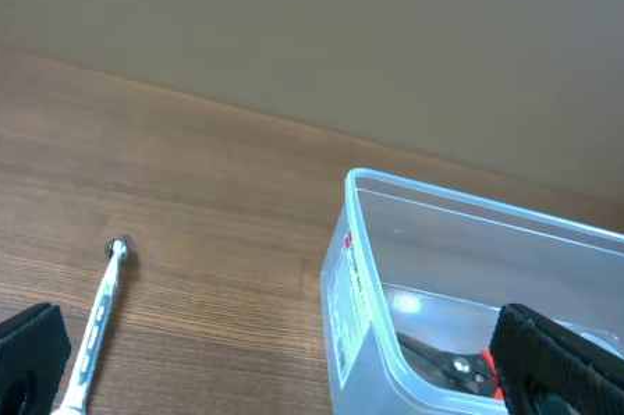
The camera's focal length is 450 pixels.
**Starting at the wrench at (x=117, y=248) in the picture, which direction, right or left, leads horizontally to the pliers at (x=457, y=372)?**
right

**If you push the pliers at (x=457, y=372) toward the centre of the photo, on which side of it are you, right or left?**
right

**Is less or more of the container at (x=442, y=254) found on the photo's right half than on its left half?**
more

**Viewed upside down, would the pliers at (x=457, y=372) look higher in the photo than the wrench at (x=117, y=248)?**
yes

